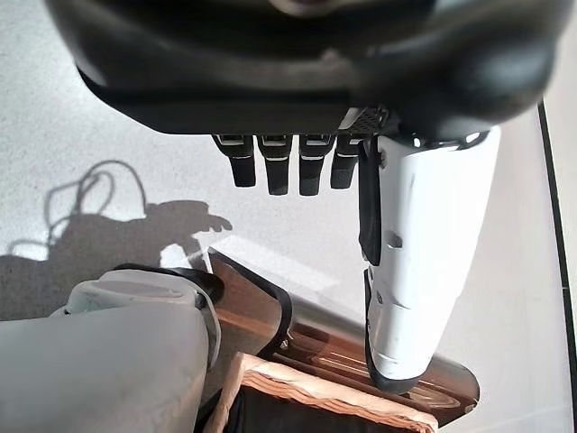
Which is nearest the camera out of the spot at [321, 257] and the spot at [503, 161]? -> The spot at [321, 257] is the nearer one.
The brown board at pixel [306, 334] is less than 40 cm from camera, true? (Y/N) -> Y
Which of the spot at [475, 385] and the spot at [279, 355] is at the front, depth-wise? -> It looks like the spot at [279, 355] is nearer.
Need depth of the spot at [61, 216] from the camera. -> It's about 43.7 cm away.
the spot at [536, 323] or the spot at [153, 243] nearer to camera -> The spot at [153, 243] is closer.
